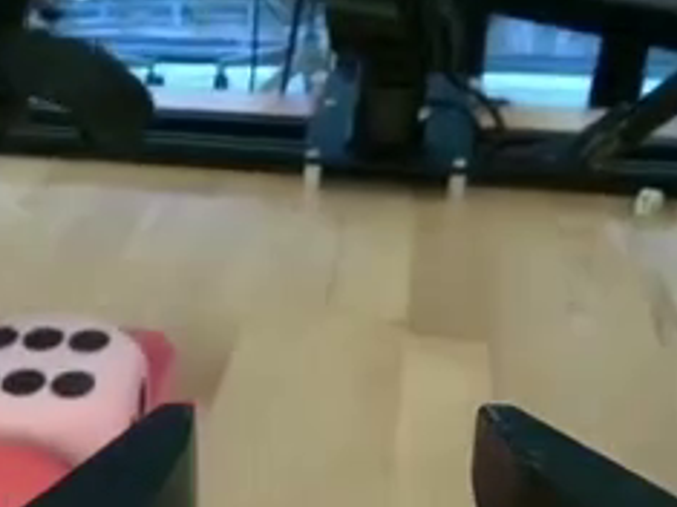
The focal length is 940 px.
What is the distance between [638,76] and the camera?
947 millimetres

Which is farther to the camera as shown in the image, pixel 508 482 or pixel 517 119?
pixel 517 119

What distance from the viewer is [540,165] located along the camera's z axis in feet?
2.282

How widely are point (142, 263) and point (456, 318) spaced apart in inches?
7.71

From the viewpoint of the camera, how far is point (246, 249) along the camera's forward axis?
605 millimetres

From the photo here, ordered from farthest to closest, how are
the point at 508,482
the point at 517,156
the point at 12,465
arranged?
the point at 517,156 > the point at 12,465 > the point at 508,482

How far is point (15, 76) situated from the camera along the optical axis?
1.106 ft

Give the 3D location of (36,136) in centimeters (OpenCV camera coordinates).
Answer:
(-24.0, -9.2, 72.1)

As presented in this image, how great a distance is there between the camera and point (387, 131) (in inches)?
27.36

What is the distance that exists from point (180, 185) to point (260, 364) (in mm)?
233

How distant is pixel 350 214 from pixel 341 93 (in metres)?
0.152

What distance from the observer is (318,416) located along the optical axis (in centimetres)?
46.0

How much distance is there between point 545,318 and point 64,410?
0.313m

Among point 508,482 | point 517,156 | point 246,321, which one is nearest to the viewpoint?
point 508,482

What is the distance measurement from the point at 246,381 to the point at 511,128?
1.220 ft

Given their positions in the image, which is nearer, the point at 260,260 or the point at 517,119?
the point at 260,260

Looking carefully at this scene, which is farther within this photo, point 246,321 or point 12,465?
point 246,321

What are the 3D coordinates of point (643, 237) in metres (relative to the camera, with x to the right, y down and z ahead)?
(0.201, -0.010, 0.645)

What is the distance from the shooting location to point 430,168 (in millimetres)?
687

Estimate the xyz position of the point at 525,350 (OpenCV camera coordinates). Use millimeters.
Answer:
(101, 53, 523)

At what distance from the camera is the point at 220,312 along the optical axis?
53.7cm

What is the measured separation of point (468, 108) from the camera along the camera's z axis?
72.5 centimetres

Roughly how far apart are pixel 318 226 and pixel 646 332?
0.718 ft
